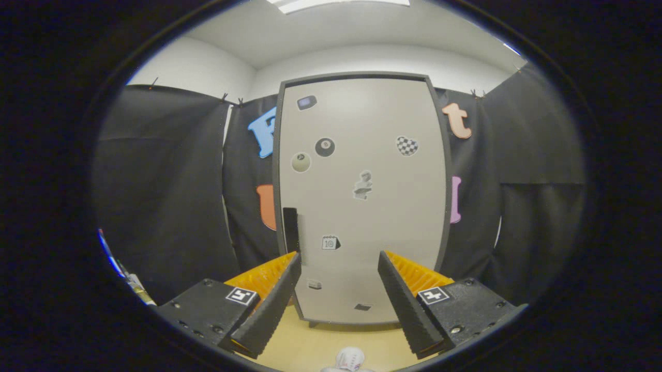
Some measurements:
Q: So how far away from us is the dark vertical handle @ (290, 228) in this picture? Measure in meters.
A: 0.358 m
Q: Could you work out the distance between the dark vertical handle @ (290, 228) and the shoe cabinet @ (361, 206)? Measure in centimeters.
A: 16.9 cm
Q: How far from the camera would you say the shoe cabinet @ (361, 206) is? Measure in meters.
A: 0.348 m
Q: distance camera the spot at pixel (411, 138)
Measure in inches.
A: 12.7 in
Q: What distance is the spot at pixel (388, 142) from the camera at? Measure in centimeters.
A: 33.3 cm
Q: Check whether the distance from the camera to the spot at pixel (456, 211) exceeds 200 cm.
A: no
